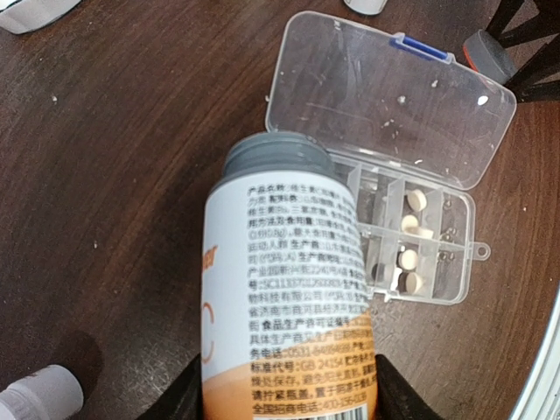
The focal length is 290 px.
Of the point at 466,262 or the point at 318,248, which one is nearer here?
the point at 318,248

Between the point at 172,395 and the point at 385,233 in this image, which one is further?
the point at 385,233

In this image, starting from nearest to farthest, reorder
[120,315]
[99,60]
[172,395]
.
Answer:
1. [172,395]
2. [120,315]
3. [99,60]

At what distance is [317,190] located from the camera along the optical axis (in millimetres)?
80

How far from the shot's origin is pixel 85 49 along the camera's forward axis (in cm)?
15.8

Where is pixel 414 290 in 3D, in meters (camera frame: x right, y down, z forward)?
(0.068, 0.039, 0.145)

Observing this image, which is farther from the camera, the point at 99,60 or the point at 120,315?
the point at 99,60

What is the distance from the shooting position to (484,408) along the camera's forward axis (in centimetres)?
14.9

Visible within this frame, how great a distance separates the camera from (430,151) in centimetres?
14.4

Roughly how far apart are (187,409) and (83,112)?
182 millimetres

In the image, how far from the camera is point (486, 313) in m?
0.16

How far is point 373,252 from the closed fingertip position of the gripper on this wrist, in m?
0.08

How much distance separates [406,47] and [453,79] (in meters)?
0.03

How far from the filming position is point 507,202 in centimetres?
17.5

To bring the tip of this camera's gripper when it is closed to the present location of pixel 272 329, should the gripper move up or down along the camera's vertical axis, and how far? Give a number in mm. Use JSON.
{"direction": "up", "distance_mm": 28}

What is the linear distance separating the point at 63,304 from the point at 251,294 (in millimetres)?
141

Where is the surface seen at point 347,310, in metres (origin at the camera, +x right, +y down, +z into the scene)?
(0.015, 0.023, 0.070)

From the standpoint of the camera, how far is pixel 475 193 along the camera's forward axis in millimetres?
173

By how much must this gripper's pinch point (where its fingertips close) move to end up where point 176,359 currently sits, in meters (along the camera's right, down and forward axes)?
(-0.060, 0.021, 0.044)

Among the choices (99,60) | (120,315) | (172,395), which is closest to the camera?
(172,395)

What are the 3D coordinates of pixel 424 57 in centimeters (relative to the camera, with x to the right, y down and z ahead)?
(6.3, -7.4, 11.2)

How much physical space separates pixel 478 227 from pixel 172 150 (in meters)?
0.20

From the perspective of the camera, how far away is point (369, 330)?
0.247ft

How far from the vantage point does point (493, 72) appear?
0.15m

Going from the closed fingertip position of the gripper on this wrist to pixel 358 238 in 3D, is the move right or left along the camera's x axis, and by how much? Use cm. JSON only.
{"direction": "right", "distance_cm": 2.0}

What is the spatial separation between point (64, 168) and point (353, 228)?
17.2cm

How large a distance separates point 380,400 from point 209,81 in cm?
18.0
